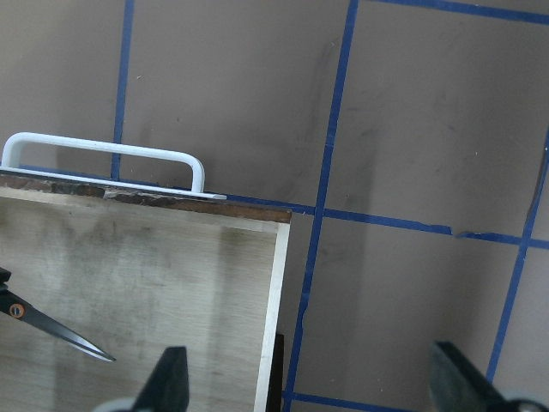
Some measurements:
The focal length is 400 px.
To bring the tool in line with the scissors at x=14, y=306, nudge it left.
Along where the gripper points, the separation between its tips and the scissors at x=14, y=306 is 12.0 centimeters.
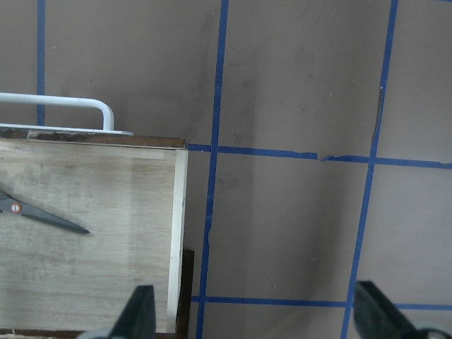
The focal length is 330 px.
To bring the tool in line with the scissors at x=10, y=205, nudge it left.
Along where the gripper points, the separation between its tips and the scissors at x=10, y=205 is 18.4 centimeters.
